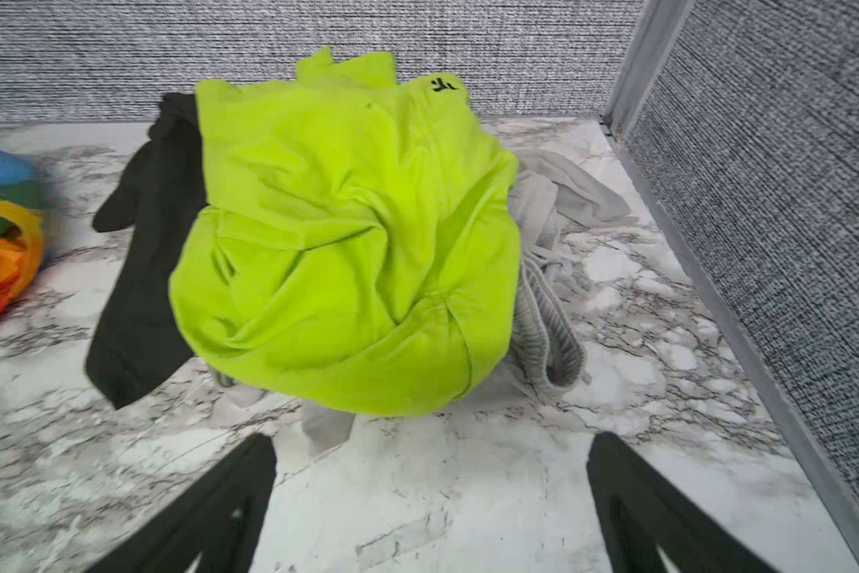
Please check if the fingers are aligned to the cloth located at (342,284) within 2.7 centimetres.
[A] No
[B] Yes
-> A
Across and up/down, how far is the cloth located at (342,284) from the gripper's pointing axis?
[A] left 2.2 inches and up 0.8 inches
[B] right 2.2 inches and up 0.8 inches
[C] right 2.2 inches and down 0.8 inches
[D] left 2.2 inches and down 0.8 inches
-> D
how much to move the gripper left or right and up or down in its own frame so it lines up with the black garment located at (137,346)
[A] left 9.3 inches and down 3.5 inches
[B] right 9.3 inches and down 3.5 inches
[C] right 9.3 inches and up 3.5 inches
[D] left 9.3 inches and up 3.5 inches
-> A
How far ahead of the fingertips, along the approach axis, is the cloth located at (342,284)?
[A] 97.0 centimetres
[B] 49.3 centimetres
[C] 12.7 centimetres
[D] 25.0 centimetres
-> C
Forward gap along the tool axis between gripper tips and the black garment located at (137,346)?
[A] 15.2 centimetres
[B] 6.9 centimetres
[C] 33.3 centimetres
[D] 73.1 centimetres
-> A
